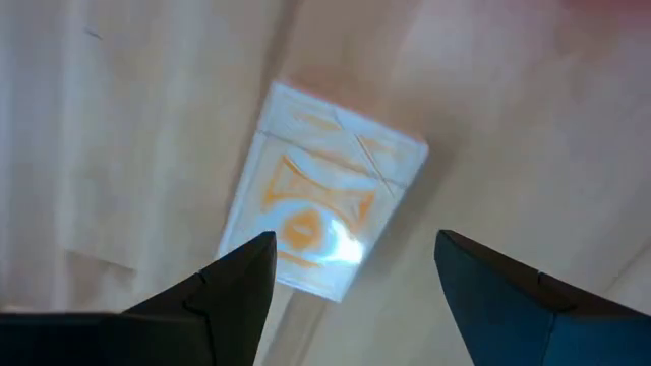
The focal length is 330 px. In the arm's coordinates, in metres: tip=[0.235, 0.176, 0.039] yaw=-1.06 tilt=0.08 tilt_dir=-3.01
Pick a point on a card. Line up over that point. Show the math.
Card: pixel (324, 192)
Going straight down, the gripper lands at: (354, 195)
Offset right in the picture ≈ -0.013 m
Offset up in the picture ≈ 0.002 m
Picture right, in the arm's axes = (cos(yaw), sin(yaw)) = (cos(-1.06), sin(-1.06)) = (0.489, -0.872)
Picture up, in the arm's axes = (-sin(yaw), cos(yaw)) = (0.872, 0.489)
Move = offset right × picture right + offset up × picture up = -0.013 × (0.489, -0.872) + 0.002 × (0.872, 0.489) = (-0.005, 0.012) m
New position = tip + move = (0.235, 0.176) + (-0.005, 0.012) = (0.230, 0.188) m
Length of the move = √((-0.005)² + 0.012²) = 0.013 m
Lined up already (within 0.02 m)? 0.013 < 0.02, so yes
